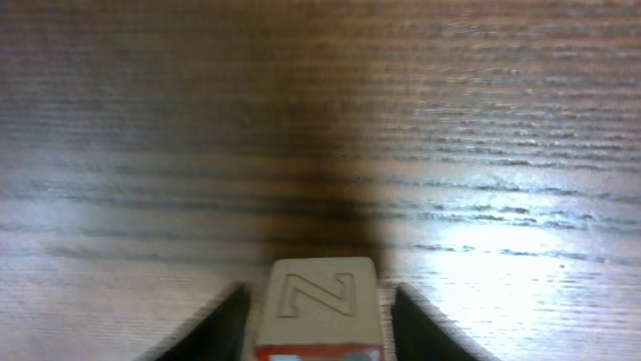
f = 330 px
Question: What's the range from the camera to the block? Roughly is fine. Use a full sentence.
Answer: The z-distance from the camera to the block is 8 cm.

